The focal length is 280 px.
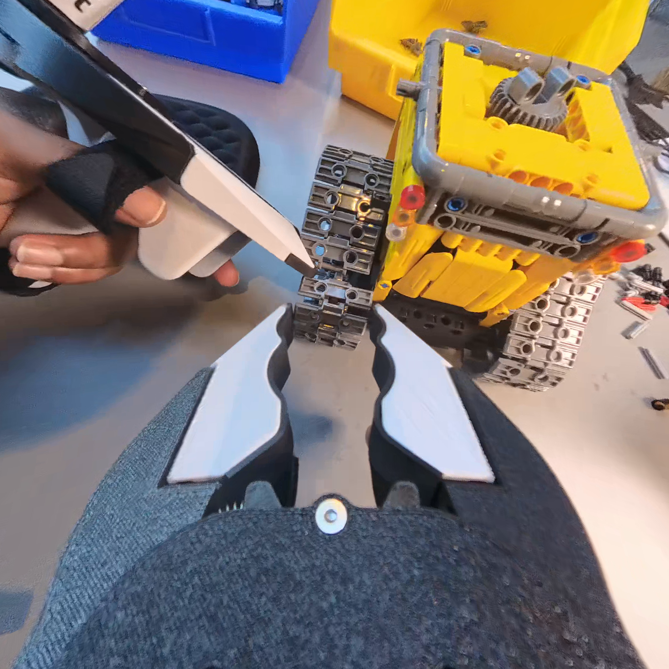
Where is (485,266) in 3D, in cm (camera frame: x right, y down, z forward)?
(6.5, -2.9, 12.0)

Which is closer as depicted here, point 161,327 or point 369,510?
point 369,510

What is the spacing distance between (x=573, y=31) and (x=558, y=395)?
464 mm

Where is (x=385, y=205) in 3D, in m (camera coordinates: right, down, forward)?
(0.025, -0.064, 0.141)

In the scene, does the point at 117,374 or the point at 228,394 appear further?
the point at 117,374

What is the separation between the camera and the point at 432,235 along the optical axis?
4.54 inches

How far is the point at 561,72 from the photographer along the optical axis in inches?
4.11

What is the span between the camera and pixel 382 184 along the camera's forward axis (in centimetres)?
14.2

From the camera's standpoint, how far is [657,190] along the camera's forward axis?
94 millimetres

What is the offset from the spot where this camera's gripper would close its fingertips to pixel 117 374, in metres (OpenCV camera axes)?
(-0.124, 0.037, 0.008)

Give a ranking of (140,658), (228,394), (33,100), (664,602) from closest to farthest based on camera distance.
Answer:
1. (140,658)
2. (228,394)
3. (33,100)
4. (664,602)

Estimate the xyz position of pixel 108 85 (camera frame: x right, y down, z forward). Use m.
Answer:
(-0.075, -0.082, 0.092)

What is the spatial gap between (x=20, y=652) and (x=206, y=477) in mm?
149

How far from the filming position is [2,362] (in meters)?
0.155

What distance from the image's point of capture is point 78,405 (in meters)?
0.152

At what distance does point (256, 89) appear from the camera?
0.275 metres

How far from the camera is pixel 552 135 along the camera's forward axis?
100 mm

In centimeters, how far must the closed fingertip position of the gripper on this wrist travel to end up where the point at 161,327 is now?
11.0

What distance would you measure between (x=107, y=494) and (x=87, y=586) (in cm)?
1.6

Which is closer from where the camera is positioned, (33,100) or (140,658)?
(140,658)

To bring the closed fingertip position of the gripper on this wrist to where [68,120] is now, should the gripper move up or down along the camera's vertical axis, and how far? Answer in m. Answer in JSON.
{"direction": "up", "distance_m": 0.078}

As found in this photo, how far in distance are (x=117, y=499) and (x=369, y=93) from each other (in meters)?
0.347

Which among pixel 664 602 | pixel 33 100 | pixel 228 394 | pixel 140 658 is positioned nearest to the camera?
pixel 140 658

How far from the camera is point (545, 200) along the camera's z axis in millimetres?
89

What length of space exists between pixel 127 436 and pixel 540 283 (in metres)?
0.219

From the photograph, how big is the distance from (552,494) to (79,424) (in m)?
0.202

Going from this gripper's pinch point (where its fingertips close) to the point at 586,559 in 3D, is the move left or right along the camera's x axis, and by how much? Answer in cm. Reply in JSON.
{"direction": "right", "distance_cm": 4.5}
